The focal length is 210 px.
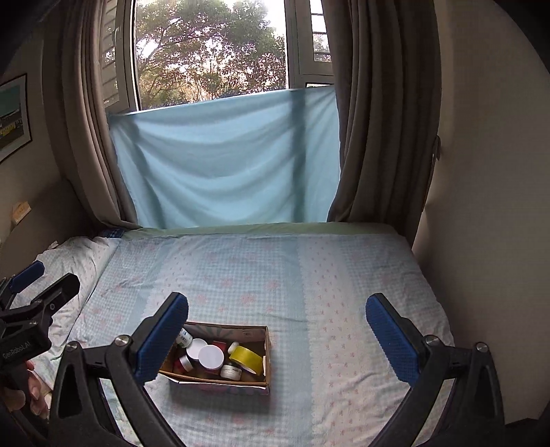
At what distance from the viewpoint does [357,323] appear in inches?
23.63

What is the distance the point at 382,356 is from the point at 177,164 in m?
1.285

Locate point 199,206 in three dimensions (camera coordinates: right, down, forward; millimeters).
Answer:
(-458, -171, 1212)

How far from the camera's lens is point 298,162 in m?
1.049

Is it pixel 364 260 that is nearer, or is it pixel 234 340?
pixel 234 340

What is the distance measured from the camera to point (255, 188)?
3.755ft

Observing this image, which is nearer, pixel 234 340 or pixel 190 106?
pixel 234 340

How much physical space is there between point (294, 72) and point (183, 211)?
40.16 inches

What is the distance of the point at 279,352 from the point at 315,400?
0.183 meters

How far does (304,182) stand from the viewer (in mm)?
1119

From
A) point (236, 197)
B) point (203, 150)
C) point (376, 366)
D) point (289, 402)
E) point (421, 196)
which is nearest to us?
point (289, 402)

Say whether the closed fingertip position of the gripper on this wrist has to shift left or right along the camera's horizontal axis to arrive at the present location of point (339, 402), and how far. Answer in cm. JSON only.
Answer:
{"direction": "right", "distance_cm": 17.2}

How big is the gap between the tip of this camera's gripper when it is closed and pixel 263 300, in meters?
0.605

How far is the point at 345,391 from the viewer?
17.09 inches

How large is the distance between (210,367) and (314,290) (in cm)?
43.6

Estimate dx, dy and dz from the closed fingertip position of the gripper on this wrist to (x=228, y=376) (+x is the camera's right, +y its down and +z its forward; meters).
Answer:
(-0.126, 0.338, 0.327)

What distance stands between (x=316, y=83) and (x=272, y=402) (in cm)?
124.1

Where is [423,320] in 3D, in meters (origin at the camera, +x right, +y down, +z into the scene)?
(0.516, 0.295, 0.551)

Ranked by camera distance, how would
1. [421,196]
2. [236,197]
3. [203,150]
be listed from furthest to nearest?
[236,197] → [203,150] → [421,196]

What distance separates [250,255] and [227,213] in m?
0.470

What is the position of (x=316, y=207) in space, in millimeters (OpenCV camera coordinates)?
(245, -161, 1224)

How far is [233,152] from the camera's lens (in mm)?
1016

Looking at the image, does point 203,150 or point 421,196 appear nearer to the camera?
point 421,196

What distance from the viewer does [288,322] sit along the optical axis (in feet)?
2.065

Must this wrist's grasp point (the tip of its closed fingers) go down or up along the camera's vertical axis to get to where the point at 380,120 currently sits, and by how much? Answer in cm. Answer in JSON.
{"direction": "up", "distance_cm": 48.8}

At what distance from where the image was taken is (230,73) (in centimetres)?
78.9

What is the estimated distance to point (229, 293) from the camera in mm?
730
